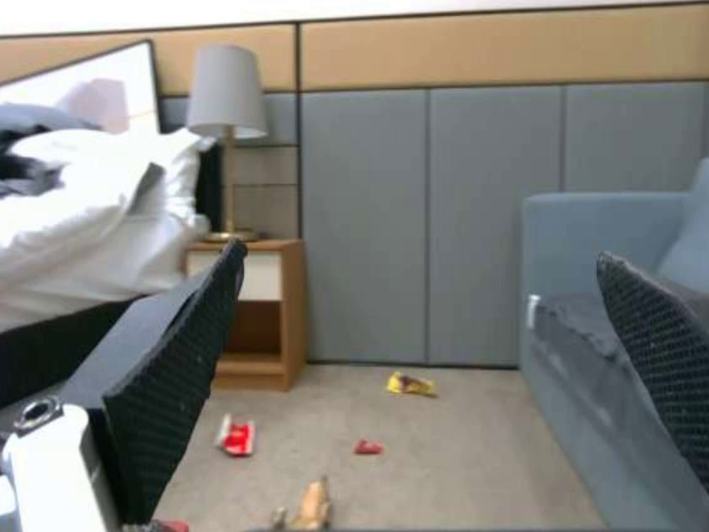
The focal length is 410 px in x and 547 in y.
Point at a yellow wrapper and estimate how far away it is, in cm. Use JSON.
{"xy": [399, 383], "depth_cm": 150.6}
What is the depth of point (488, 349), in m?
1.70
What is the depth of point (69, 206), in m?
1.00
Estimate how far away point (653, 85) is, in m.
1.53
